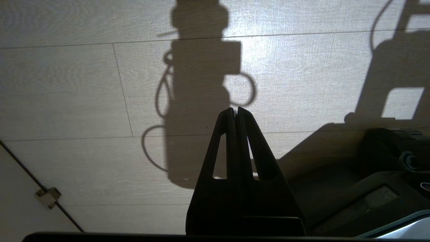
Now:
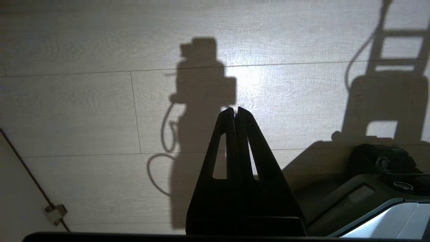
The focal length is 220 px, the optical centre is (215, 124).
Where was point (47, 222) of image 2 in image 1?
[41, 206]
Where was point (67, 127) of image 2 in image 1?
[48, 109]
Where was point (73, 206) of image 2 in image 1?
[66, 189]
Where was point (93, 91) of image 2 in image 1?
[71, 68]
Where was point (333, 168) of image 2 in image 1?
[342, 151]
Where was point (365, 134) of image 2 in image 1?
[382, 115]
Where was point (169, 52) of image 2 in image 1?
[157, 20]
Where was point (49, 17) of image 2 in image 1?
out of view
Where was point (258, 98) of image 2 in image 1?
[264, 76]
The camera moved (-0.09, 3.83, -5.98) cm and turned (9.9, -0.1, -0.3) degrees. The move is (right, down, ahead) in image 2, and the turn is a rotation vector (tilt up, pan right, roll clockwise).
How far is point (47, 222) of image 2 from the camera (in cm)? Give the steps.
In image 1: (41, 206)
Lens distortion: small
With the camera's turn undone = (41, 206) rotated by (-9.9, 0.1, 0.3) degrees = (26, 252)
Shift in y = 252 − 222 = 30 px
Pixels from centre = 252 − 124 = 128 px
Depth = (focal length × move down − pixels from centre × move ahead) ÷ shift = (220 × 3.83 − 128 × (-5.98)) ÷ 30 = (842.6 − (-765.44)) ÷ 30 = 1608.04 ÷ 30 = 53.6 cm
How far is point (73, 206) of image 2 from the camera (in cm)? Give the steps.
In image 1: (66, 189)
Lens distortion: small
With the camera's turn undone = (66, 189) rotated by (-9.9, 0.1, 0.3) degrees = (56, 232)
Shift in y = 232 − 206 = 26 px
Pixels from centre = 232 − 124 = 108 px
Depth = (focal length × move down − pixels from centre × move ahead) ÷ shift = (220 × 3.83 − 108 × (-5.98)) ÷ 26 = (842.6 − (-645.84)) ÷ 26 = 1488.44 ÷ 26 = 57.2 cm
